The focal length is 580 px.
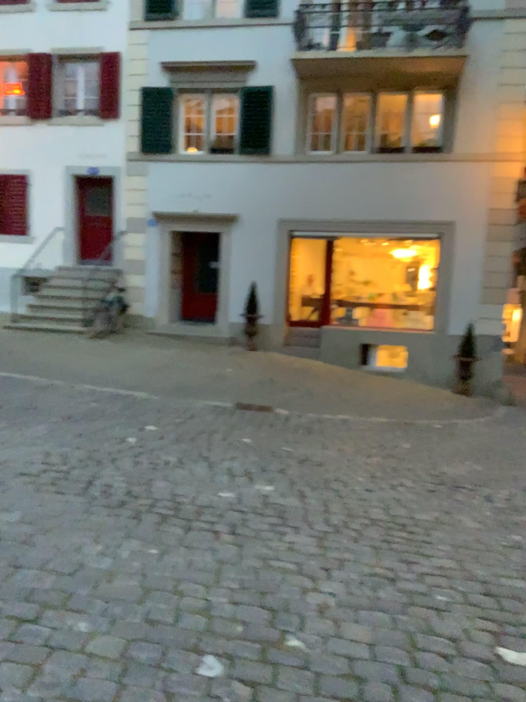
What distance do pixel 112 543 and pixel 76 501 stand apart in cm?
61

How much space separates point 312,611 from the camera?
2498 millimetres

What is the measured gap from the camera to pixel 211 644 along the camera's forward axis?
7.17 feet

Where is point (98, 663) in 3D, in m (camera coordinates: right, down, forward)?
(-0.56, 1.09, 1.99)

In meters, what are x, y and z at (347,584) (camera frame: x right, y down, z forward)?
(0.41, 1.15, 2.79)

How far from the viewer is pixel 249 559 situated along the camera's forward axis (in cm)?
292

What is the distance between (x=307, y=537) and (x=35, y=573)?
1.45 m

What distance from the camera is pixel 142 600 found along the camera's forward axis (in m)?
2.41

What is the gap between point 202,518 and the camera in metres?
3.40

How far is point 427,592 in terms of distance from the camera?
2.81 metres

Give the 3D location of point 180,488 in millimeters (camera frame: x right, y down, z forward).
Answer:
(-541, 965, 3898)

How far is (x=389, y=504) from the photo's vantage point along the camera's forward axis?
4.05m

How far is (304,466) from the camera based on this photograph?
4785 mm

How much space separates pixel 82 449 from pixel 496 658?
318cm

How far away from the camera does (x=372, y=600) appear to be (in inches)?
105
